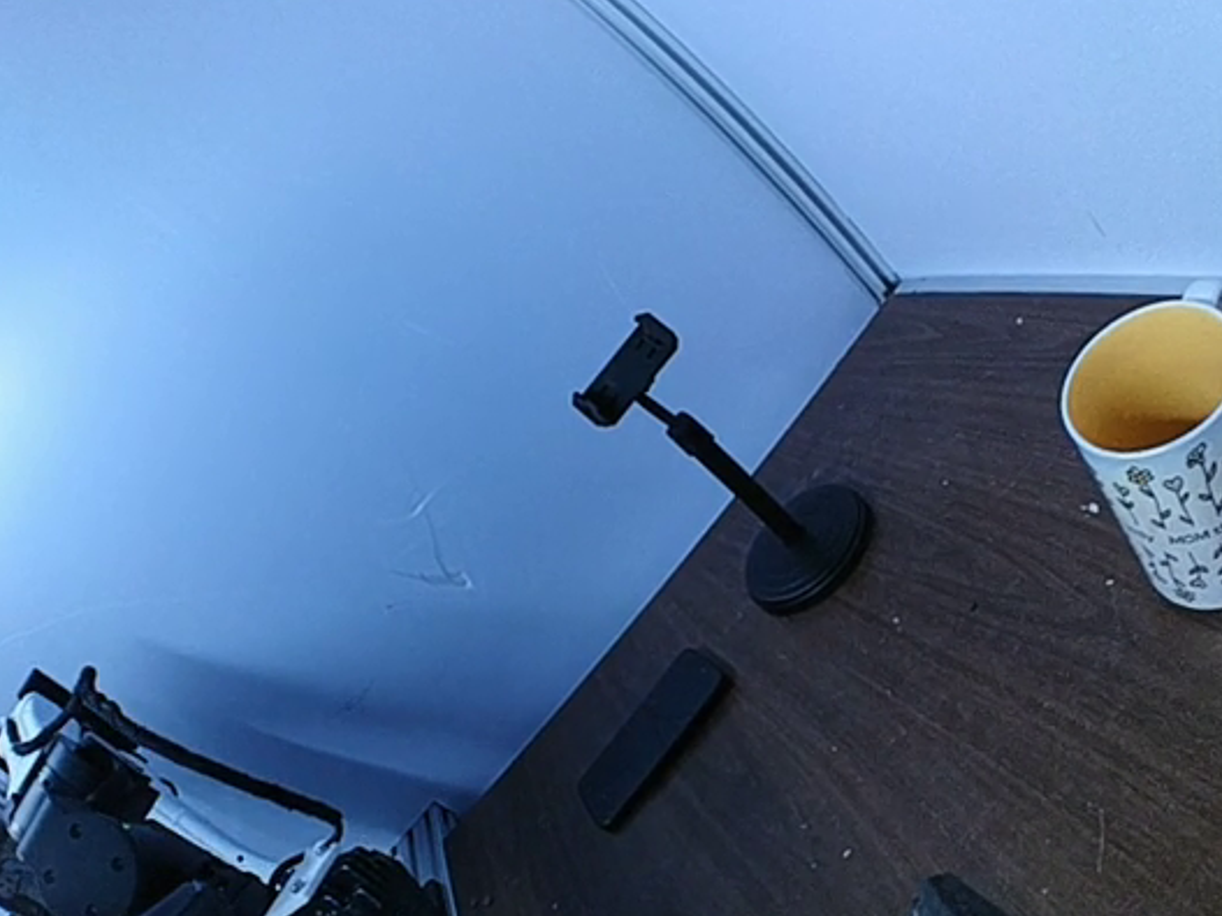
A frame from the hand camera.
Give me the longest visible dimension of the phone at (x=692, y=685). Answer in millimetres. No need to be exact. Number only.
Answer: 148
